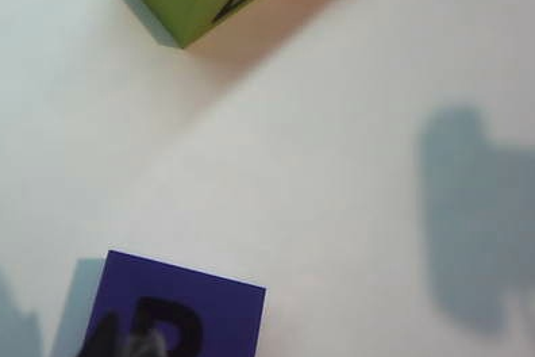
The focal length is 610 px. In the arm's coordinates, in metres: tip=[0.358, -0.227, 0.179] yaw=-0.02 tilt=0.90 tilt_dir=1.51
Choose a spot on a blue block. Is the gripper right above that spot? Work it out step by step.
Blue block: at (216, 313)
Spot straight below the gripper: (132, 341)
Offset right in the picture: about 0.026 m
Offset up in the picture: about 0.009 m
Picture right, in the arm's axes = (cos(yaw), sin(yaw)) = (cos(-0.02), sin(-0.02)) = (1.000, -0.020)
Picture up, in the arm's axes = (-sin(yaw), cos(yaw)) = (0.020, 1.000)
Move = offset right * picture right + offset up * picture up = 0.026 * (1.000, -0.020) + 0.009 * (0.020, 1.000) = (0.026, 0.008) m
Target = tip + move = (0.358, -0.227) + (0.026, 0.008) = (0.384, -0.219) m
Distance to move = sqrt(0.026^2 + 0.008^2) = 0.027 m
Lined up (within 0.02 m)? 0.027 >= 0.02, so no
